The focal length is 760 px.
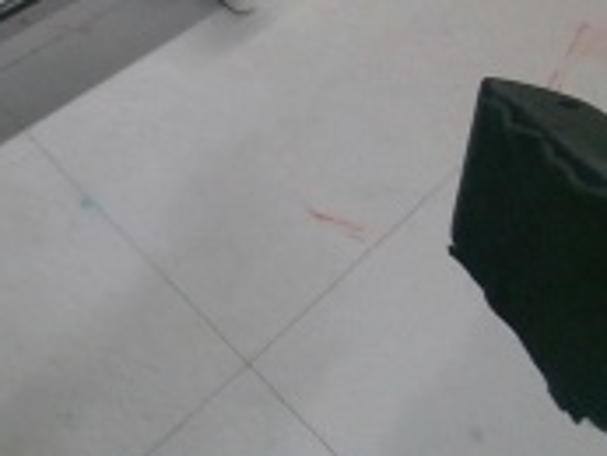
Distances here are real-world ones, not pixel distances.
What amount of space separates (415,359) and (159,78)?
0.090 m

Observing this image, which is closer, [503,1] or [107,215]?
[107,215]

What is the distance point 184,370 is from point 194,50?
0.087 metres

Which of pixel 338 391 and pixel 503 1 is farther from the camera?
pixel 503 1

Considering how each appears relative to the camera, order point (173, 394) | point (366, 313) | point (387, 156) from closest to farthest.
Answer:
1. point (173, 394)
2. point (366, 313)
3. point (387, 156)

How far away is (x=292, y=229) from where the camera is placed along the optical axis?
177mm

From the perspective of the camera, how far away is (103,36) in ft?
0.624

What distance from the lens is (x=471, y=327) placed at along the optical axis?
0.178m

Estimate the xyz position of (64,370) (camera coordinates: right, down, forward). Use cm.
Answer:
(-4.7, 2.8, 14.5)

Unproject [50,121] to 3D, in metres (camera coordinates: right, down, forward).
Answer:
(-0.060, -0.025, 0.173)

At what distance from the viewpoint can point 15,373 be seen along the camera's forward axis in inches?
5.56

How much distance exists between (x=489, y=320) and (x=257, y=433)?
60 millimetres

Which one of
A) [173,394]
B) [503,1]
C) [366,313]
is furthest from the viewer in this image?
[503,1]

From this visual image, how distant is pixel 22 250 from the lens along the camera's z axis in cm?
15.4

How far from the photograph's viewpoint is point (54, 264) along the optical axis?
15.5 cm

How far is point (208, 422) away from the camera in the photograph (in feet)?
0.487

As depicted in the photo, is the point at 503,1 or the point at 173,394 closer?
the point at 173,394

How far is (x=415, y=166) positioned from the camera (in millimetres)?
197

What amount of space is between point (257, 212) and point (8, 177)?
0.188 ft

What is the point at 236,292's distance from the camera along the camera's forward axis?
0.165m

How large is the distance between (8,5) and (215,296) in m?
0.075

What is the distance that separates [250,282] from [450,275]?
0.047 metres

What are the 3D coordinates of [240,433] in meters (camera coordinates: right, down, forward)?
(-0.013, 0.040, 0.149)
